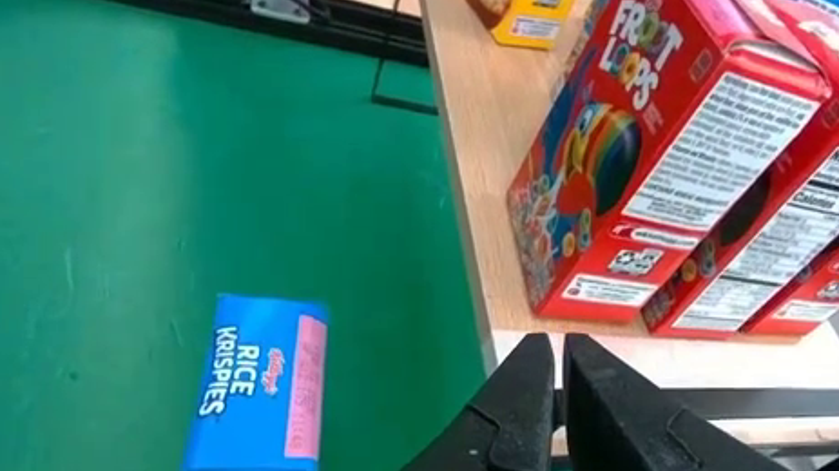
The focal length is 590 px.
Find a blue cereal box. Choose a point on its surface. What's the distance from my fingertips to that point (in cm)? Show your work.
Where the fingertips would meet: at (567, 368), depth ≈ 10.9 cm
Blue cereal box: at (252, 446), depth ≈ 18.4 cm
Forward = object depth − fingertip depth = 18.4 − 10.9 = 7.5 cm
Right of the fingertips ≈ -9.1 cm
Down from the fingertips ≈ 3.7 cm
Distance = √(forward² + right² + down²) = √(7.5² + (-9.1)² + 3.7²) = 12.4 cm
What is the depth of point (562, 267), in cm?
21.4
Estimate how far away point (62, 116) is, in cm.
39.4
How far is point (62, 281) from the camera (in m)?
0.32
